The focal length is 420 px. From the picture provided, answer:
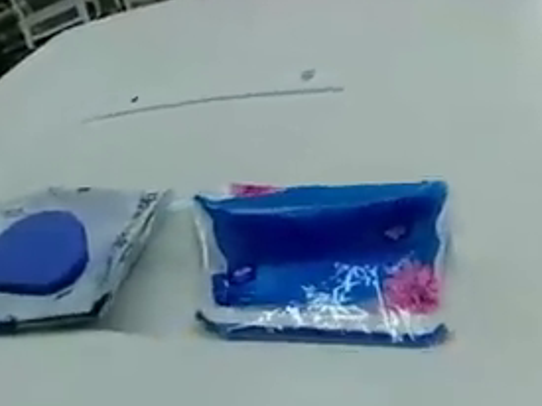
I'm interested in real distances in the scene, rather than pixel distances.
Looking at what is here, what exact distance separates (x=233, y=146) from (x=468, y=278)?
8.09 inches

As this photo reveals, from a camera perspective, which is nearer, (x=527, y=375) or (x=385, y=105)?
(x=527, y=375)

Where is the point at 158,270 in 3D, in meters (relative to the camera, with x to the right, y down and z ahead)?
(-0.068, 0.041, 0.245)

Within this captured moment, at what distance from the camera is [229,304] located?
20.9 centimetres

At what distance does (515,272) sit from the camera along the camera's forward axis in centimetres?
20.4

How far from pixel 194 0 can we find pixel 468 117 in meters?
0.711

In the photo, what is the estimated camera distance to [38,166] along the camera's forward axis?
0.387m

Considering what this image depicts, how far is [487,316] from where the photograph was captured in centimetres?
18.8

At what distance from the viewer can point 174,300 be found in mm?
226

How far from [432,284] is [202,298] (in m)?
0.121

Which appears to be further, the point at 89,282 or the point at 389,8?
the point at 389,8

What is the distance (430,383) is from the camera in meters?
0.167

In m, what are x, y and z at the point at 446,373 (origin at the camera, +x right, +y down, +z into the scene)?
(0.084, 0.074, 0.170)

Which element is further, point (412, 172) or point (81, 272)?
point (412, 172)

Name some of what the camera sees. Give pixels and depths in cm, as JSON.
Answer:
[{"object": "blue bag", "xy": [328, 261], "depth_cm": 21.5}, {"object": "blue lid", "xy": [38, 259], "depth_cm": 25.7}]

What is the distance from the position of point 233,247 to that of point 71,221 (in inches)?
5.45

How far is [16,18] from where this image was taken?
93.57 inches

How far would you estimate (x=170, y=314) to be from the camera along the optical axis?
21.9cm
